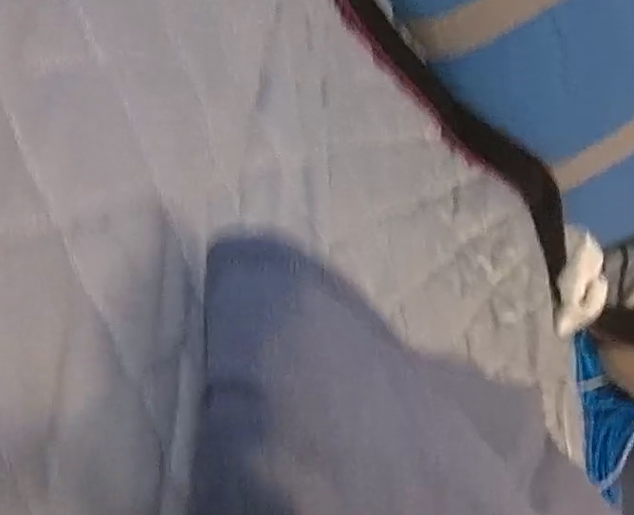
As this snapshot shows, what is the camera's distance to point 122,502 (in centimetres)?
14.7

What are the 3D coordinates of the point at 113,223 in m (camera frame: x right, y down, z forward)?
(-0.052, -0.010, 0.179)

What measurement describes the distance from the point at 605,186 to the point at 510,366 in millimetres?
320

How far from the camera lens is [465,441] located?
0.23 metres

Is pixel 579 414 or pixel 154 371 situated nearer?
pixel 154 371

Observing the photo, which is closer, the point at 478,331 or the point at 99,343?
the point at 99,343

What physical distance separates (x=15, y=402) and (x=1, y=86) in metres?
0.08

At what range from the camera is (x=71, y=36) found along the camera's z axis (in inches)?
7.48

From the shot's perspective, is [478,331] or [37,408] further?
[478,331]

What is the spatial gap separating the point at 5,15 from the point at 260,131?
12.6 cm

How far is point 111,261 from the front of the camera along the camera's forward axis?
6.82 inches

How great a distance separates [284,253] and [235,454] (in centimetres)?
5.9

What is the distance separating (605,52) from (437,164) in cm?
23.1

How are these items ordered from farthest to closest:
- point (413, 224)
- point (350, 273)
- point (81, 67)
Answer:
point (413, 224) > point (350, 273) > point (81, 67)

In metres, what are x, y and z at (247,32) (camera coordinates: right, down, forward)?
(-0.028, -0.097, 0.292)

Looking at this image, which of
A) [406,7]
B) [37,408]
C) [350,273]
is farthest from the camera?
[406,7]

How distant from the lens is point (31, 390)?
0.14 metres

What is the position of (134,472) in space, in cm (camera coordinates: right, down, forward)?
(-4.2, 4.9, 15.4)

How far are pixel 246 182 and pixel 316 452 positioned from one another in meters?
0.12

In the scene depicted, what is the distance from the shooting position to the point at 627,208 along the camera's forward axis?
76.3 centimetres

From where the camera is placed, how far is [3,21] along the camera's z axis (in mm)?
167

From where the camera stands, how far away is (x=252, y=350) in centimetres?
16.5

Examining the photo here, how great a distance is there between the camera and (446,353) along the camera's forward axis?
1.310ft
